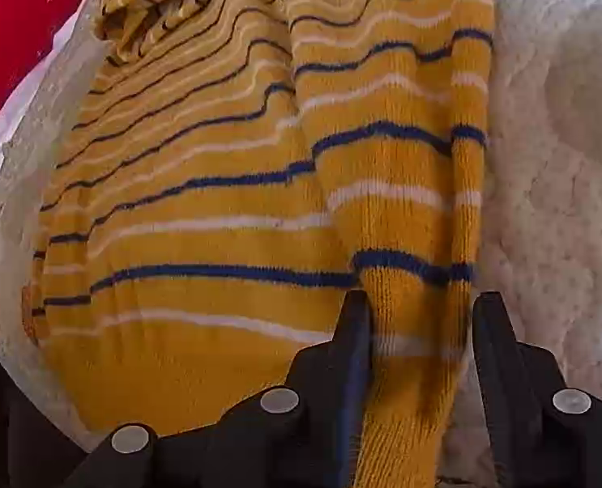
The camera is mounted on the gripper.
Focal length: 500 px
How far apart are the sweater seen at 266,146 and the spot at 164,409 in real space, point to point, in metres? Return JSON.
=> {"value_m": 0.113}
is the spot at 547,154 nearer to camera compared to the sweater seen at 266,146
Return JSON.
=> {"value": true}
What distance separates the spot at 450,436 from the camera, in metres? Return JSON.
=> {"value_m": 0.129}
Depth of the spot at 164,409 from the viewer, in metres? Return JSON.
=> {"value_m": 0.188}
What distance is there between the spot at 364,300 and the spot at 373,158, in metres? Return JSON.
=> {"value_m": 0.046}
does the spot at 364,300 exceed 0.22 metres in distance from the camera
Return JSON.
=> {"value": false}
